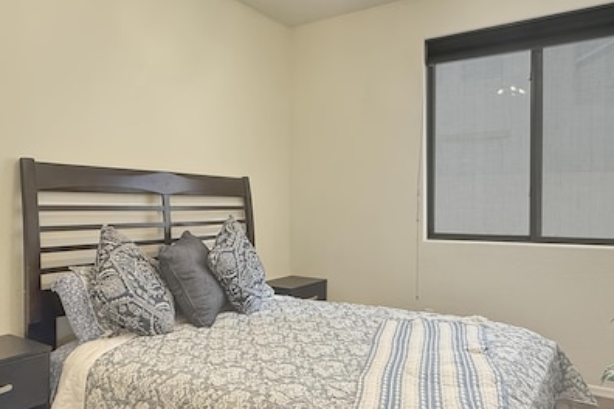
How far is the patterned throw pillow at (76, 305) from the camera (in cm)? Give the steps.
Opposite edges: (70, 270), (85, 342)
Physical size ~ 36.5 cm
Size in the image = sqrt((85 - 70)**2 + (342 - 270)**2) = 74 px
Focal length ~ 480 px
Distance from the camera = focal length * physical size / size in the image = 480 * 36.5 / 74 = 236.8 cm
